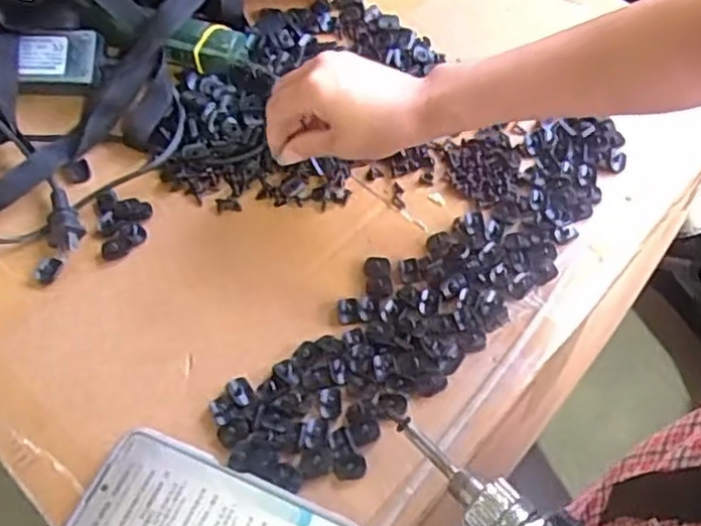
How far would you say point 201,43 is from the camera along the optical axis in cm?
59.0

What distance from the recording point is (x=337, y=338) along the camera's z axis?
0.509 meters

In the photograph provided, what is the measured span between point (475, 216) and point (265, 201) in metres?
0.162

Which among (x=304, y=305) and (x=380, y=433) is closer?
(x=380, y=433)

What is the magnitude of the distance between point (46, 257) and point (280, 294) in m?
0.171

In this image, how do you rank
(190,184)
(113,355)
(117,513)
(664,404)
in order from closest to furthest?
(117,513)
(113,355)
(190,184)
(664,404)

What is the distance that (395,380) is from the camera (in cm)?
48.4

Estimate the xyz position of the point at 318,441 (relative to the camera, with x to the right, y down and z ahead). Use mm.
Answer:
(-18, 111, 473)

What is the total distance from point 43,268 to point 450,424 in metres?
0.304

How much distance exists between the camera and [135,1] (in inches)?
23.49

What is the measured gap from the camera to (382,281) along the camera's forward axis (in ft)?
1.710

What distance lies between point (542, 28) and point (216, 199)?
338 millimetres

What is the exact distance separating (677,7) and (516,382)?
0.256 metres

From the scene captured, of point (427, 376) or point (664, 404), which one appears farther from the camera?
point (664, 404)

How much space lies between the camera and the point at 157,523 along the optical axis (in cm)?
45.3

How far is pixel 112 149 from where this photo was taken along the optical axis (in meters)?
0.589

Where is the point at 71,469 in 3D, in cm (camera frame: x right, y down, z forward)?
(-16.9, 12.4, 48.2)

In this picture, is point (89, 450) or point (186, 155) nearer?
point (89, 450)

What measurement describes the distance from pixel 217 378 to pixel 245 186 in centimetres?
14.9

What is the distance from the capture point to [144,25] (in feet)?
1.915

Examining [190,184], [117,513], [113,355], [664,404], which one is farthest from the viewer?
[664,404]

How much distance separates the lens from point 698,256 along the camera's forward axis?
35.59 inches

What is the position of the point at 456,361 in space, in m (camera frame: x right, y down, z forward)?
(0.072, 0.064, 0.484)
